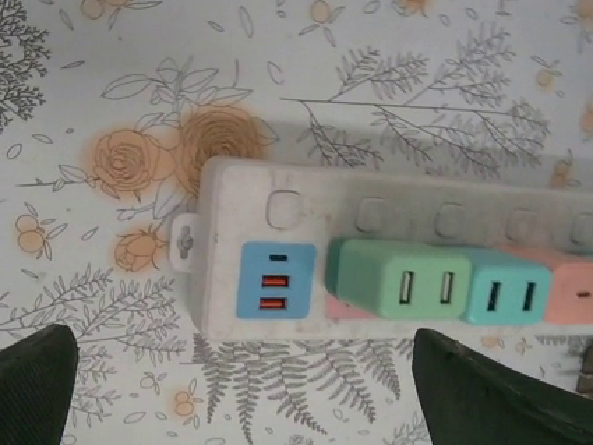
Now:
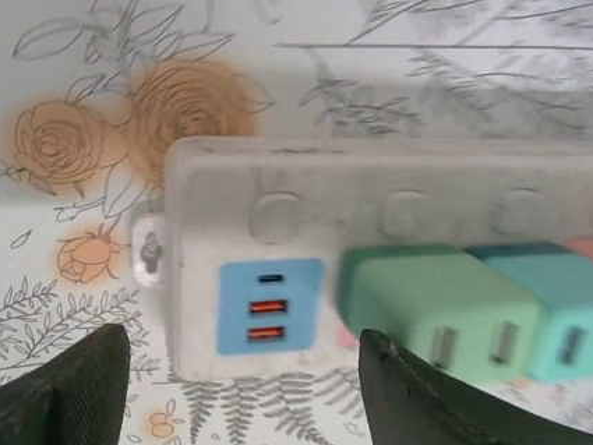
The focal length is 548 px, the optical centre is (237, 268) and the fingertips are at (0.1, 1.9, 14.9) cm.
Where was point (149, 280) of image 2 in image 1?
[183, 265]
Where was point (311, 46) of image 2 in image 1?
[305, 101]
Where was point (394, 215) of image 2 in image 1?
[365, 214]
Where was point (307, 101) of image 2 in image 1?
[302, 138]
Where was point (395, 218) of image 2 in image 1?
[366, 216]
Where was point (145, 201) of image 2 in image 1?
[184, 207]
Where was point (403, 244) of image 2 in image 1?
[373, 237]
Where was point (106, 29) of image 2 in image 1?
[167, 82]
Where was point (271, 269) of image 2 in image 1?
[279, 250]
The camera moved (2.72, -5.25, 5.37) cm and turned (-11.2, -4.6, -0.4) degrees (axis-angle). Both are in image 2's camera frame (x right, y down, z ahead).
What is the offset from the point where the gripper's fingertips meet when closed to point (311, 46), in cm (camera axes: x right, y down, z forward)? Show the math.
In image 1: (305, 101)
Lens distortion: small
With the camera's turn undone = (305, 101) rotated by (11.2, 4.6, 0.4) degrees = (360, -28)
Disparity in y = -28 - 46 = -74 px
Pixels from centre = -28 - 268 = -296 px
Depth = (focal length * move down - pixels from centre * move ahead) / disparity = (548 * (-5.25) - (-296) * 5.37) / (-74) = (-2877 - (-1589.52)) / (-74) = -1287.48 / (-74) = 17.4 cm
Right of the camera = (x - centre x) * depth / focal length = (311 - 237) * 17.4 / 548 = 2.3 cm
Down from the camera = (y - centre y) * depth / focal length = (46 - 268) * 17.4 / 548 = -7.0 cm
From the fingertips = (right, down, depth) - fingertips = (2.3, -7.0, 17.4) - (0.1, 1.9, 14.9) = (2.2, -8.9, 2.5) cm
Between the fingers? no
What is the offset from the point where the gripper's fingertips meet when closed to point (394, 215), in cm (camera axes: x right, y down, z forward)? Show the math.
In image 1: (365, 214)
Lens distortion: small
With the camera's turn undone = (365, 214) rotated by (11.2, 4.6, 0.4) degrees = (420, 101)
Disparity in y = 101 - 215 = -114 px
Pixels from centre = 101 - 268 = -167 px
Depth = (focal length * move down - pixels from centre * move ahead) / disparity = (548 * (-5.25) - (-167) * 5.37) / (-114) = (-2877 - (-896.79)) / (-114) = -1980.21 / (-114) = 17.4 cm
Right of the camera = (x - centre x) * depth / focal length = (394 - 237) * 17.4 / 548 = 5.0 cm
Down from the camera = (y - centre y) * depth / focal length = (215 - 268) * 17.4 / 548 = -1.7 cm
From the fingertips = (right, down, depth) - fingertips = (5.0, -1.7, 17.4) - (0.1, 1.9, 14.9) = (4.9, -3.6, 2.5) cm
Between the fingers? no
